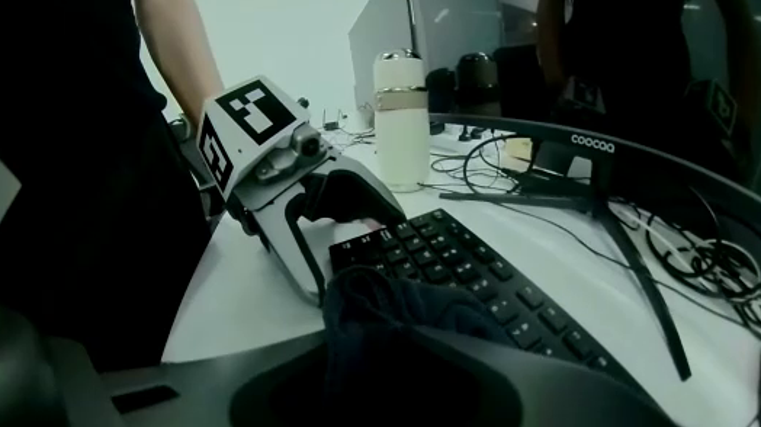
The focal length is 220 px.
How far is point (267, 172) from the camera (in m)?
0.16
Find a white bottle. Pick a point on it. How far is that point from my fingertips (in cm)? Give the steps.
Where the fingertips would meet: at (364, 320), depth ≈ 10.7 cm
White bottle: at (403, 127), depth ≈ 29.0 cm
Forward = object depth - fingertip depth = 29.0 - 10.7 = 18.3 cm
Right of the fingertips ≈ 4.2 cm
Down from the fingertips ≈ -18.1 cm
Total distance = √(forward² + right² + down²) = √(18.3² + 4.2² + (-18.1)²) = 26.1 cm
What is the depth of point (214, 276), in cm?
20.4
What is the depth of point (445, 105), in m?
0.35
